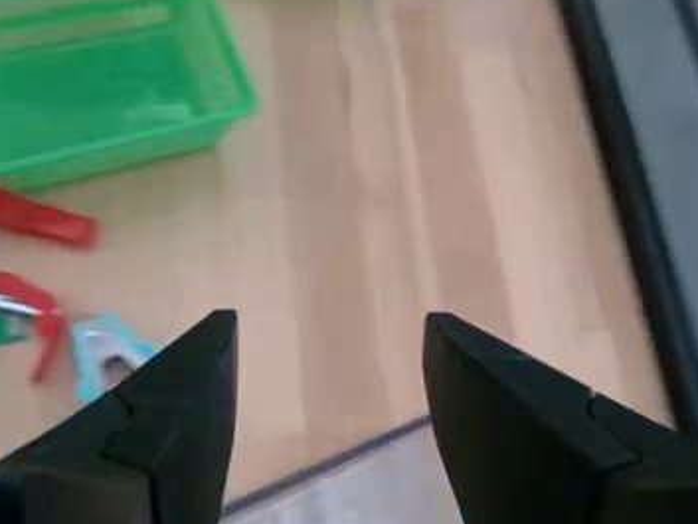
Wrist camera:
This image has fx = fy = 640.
Prompt: Straight-line distance, the spot at (602, 463) to the spot at (263, 321)? Give it in inches. Roughly is fine. Don't use digits.
Response: Twelve inches

Prompt: camera-to-spot at (263, 321) minus camera-to-spot at (659, 495)? Give it in inches. Roughly is fine. Don't use digits.
Response: Twelve inches

Prompt: What's the range from the camera to the spot at (515, 246)? Give it in inches. Roughly is fine. Don't use digits.
Response: Seventeen inches

Prompt: Tell me the distance from the viewpoint to the spot at (242, 511). Give it in inches. Roughly is fine. Don't use digits.
Response: Thirteen inches

Prompt: How far into the scene is the spot at (489, 299), counting from the camera? Give it in inches. Roughly is fine. Don't use digits.
Response: Seventeen inches

